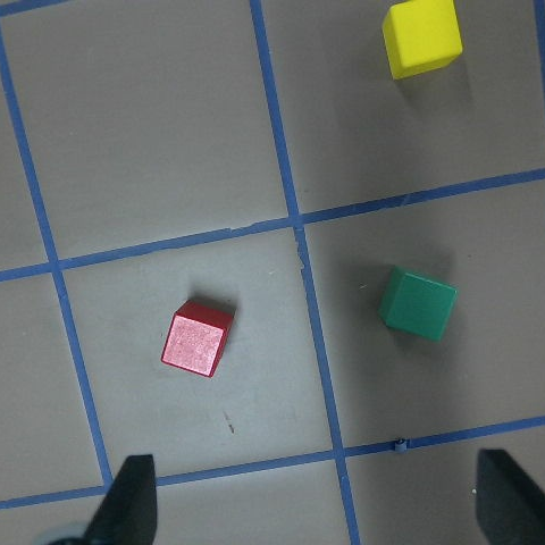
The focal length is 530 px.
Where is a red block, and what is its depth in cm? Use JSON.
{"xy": [198, 329], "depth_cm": 46.1}
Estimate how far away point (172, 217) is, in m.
0.500
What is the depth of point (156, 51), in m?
0.477
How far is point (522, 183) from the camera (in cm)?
48.0
